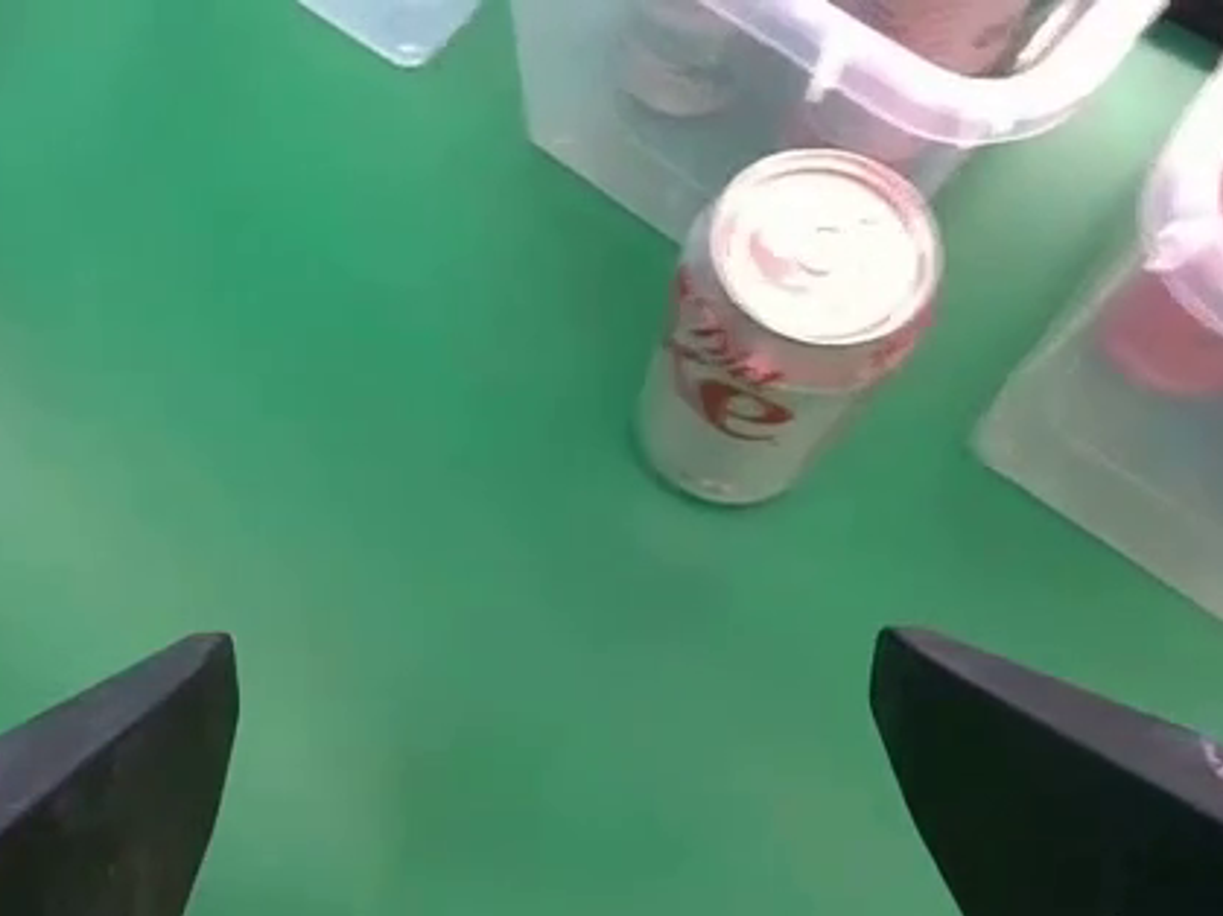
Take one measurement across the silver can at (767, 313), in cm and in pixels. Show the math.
Actual size ~ 6.1 cm
Endpoints: (687, 241), (863, 399)
Apparent size = sqrt((863 - 687)**2 + (399 - 241)**2) = 237 px
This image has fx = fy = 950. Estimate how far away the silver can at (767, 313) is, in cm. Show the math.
Distance from the camera = focal length * actual size / apparent size = 950 * 6.1 / 237 = 24.5 cm
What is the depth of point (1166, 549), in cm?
32.2
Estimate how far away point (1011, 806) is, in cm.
8.4
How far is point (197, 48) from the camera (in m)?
0.398
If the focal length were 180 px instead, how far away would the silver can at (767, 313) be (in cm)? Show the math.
Distance from the camera = focal length * actual size / apparent size = 180 * 6.1 / 237 = 4.6 cm
